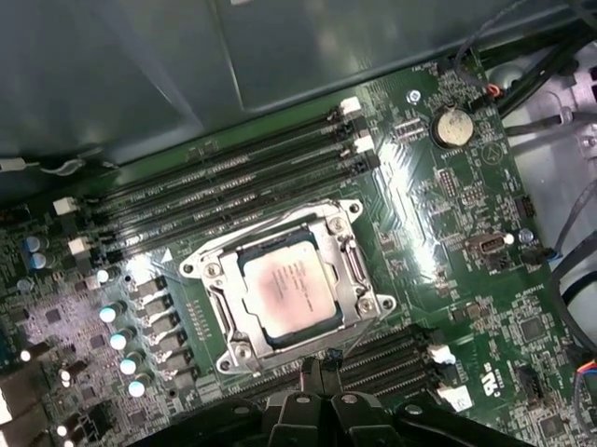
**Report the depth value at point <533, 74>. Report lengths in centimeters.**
21.6 centimeters

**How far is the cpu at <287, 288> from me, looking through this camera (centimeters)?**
19.4 centimeters

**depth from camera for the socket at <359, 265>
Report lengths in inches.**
7.8 inches

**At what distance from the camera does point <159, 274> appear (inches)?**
7.8 inches

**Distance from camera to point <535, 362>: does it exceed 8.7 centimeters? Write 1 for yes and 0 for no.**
1

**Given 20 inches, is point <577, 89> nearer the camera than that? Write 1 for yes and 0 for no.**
1

